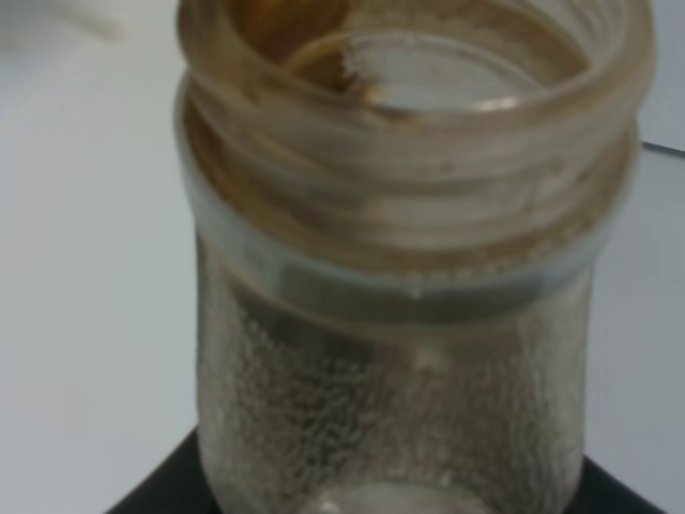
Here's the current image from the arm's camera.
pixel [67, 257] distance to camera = 9.1 inches
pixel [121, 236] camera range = 10.0 inches
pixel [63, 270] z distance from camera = 9.1 inches
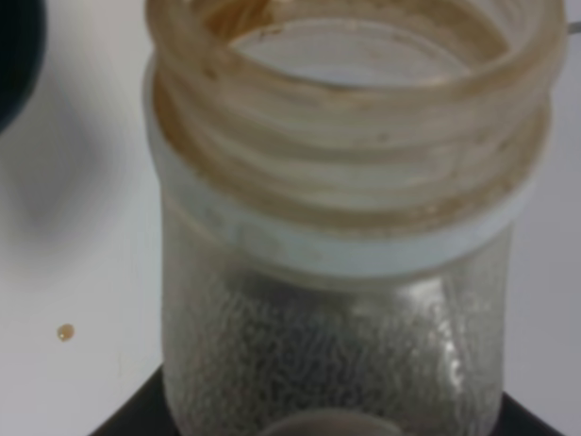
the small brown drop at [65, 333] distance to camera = 7.8 inches
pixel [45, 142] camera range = 7.6 inches
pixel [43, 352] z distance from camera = 7.6 inches
